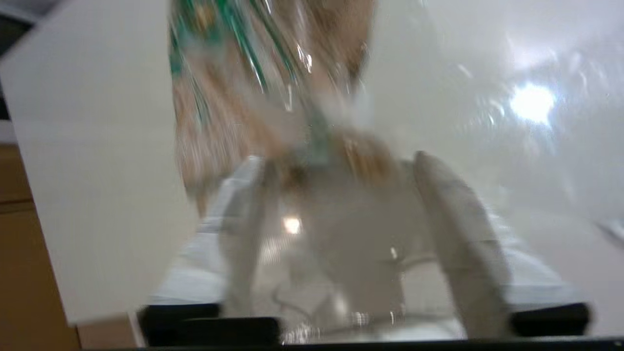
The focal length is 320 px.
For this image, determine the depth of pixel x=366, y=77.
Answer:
24.4 cm
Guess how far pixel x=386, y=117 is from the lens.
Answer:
24.2 cm
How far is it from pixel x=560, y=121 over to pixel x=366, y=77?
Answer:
13.2 cm
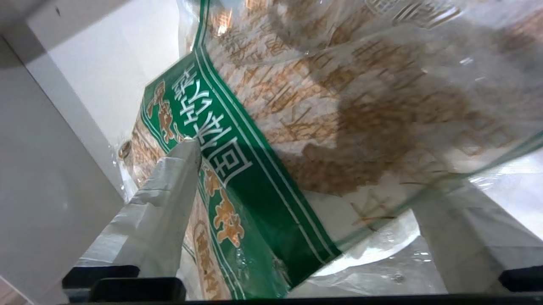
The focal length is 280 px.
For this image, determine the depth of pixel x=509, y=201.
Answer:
18.5 cm
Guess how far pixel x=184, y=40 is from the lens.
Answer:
22.3 cm
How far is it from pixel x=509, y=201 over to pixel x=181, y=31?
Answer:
27.0 cm
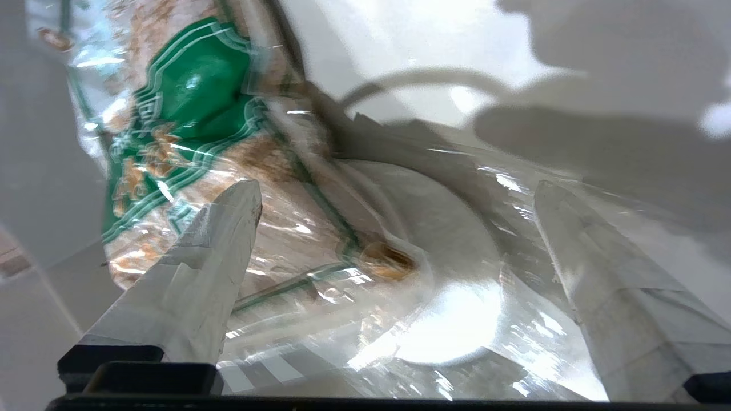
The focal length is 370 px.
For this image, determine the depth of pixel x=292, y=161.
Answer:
17.3 cm
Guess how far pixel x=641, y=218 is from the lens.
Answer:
14.0 cm
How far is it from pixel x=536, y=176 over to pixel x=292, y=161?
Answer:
10.7 cm
